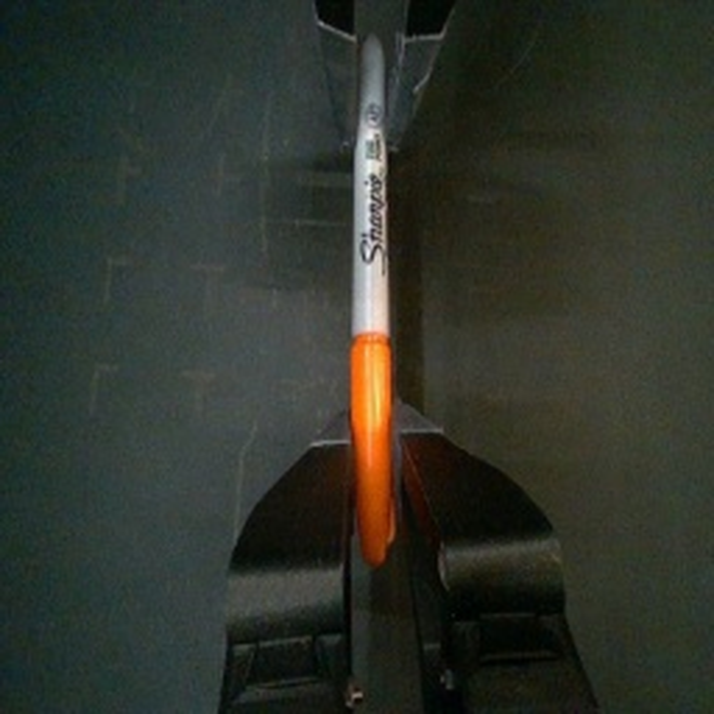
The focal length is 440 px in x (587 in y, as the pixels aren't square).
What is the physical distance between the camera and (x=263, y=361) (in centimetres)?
16.4

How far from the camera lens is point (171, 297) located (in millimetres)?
167

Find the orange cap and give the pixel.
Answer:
(369, 461)

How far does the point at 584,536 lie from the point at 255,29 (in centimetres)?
20.1

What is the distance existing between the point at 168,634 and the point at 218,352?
0.076 m

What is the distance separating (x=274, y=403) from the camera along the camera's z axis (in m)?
0.162

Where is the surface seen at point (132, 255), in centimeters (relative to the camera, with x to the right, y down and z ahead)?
(-8.7, -3.1, 16.9)

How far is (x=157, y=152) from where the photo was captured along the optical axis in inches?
6.92

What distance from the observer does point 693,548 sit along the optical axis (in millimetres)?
157

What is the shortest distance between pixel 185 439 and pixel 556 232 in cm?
15.6

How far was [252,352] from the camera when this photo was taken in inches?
6.46

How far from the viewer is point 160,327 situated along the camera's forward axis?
6.51 inches

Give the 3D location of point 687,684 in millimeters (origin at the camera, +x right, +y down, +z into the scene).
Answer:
(115, 84, 150)

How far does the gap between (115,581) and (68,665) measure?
0.025 metres

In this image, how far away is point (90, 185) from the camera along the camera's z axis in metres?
0.173
